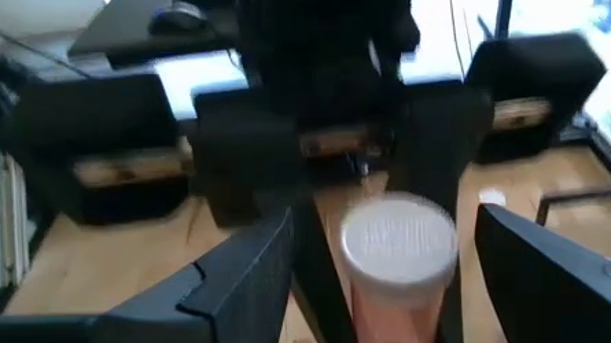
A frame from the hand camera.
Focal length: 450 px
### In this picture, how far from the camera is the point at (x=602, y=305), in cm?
roughly 5.9 centimeters

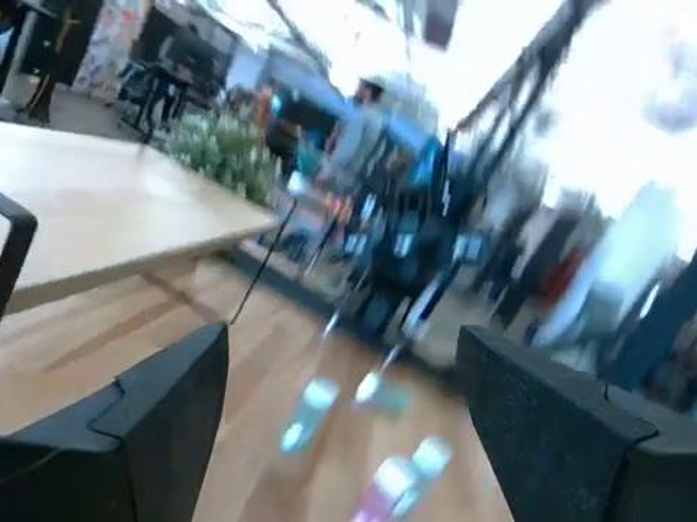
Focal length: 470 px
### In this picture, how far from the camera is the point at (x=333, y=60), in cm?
roughly 387.4 centimeters

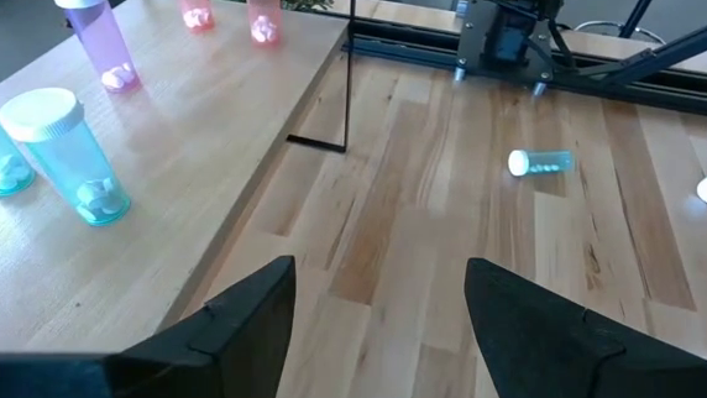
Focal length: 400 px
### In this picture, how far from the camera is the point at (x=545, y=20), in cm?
roughly 52.4 centimeters

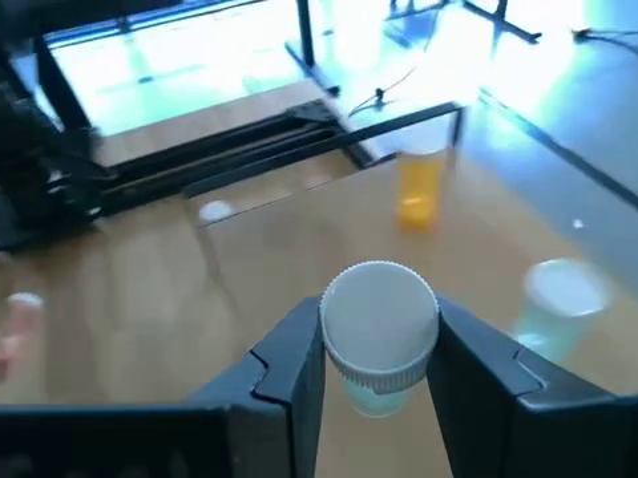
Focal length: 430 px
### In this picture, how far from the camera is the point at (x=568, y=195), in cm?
roughly 163.1 centimeters

